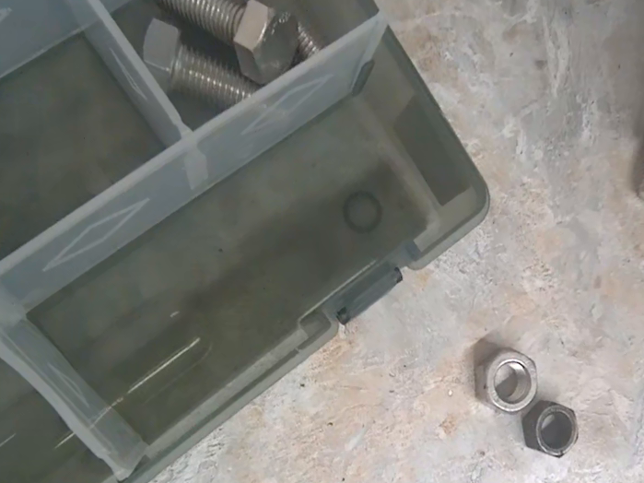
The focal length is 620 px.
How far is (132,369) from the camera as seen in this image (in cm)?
23.5

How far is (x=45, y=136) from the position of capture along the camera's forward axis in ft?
0.80

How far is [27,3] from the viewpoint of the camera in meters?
0.22

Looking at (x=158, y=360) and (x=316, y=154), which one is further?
(x=316, y=154)

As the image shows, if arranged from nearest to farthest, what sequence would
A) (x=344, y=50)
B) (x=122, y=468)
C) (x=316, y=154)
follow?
1. (x=122, y=468)
2. (x=344, y=50)
3. (x=316, y=154)

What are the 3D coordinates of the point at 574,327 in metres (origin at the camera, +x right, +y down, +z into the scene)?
(0.115, 0.036, 0.266)

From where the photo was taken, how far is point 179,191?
8.82 inches

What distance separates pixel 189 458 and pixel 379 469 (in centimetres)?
7.3

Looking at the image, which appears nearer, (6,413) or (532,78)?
(6,413)

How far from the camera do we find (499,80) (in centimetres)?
28.0

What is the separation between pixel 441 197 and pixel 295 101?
2.51 inches

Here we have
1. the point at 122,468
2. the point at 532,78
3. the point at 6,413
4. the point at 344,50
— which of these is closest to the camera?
the point at 122,468

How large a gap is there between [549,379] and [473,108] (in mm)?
116

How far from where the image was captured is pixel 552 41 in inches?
11.33

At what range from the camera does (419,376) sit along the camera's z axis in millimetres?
252

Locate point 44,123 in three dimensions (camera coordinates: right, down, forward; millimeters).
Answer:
(-93, -35, 246)

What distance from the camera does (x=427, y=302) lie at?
0.26 m

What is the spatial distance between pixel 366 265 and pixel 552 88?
11.8 centimetres

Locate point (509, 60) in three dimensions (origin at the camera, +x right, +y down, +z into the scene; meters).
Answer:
(0.085, -0.073, 0.283)

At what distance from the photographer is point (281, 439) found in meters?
0.24

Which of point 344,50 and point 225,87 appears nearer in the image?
point 344,50

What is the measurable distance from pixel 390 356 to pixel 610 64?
0.17 meters

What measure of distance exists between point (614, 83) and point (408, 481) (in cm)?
19.8
